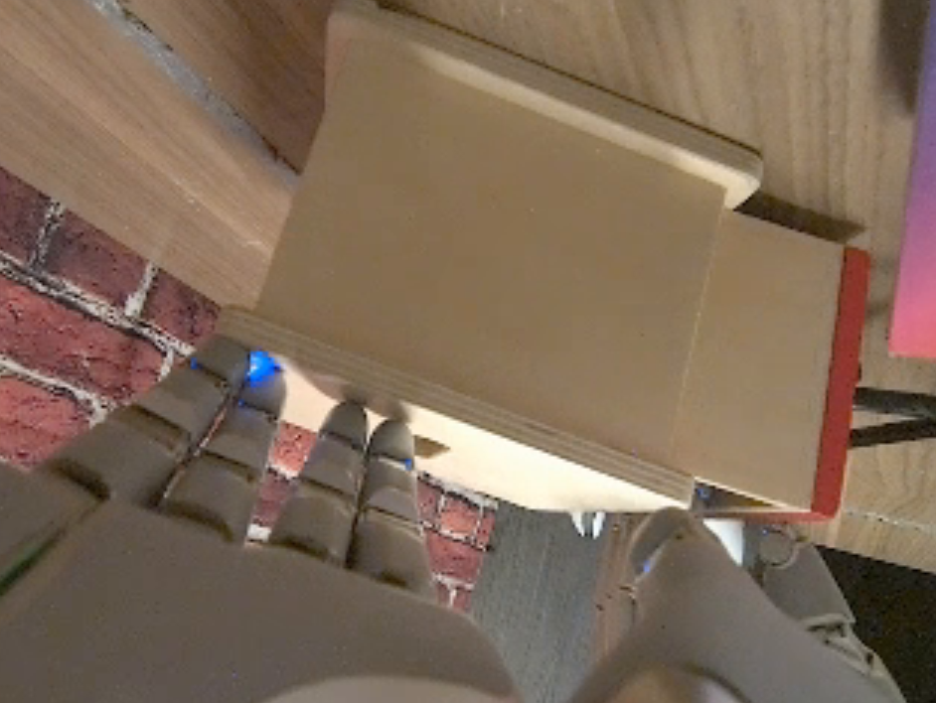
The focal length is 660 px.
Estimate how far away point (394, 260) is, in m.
0.198
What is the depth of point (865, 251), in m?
0.236
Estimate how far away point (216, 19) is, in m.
0.239
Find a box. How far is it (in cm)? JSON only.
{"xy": [517, 290], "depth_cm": 20.2}
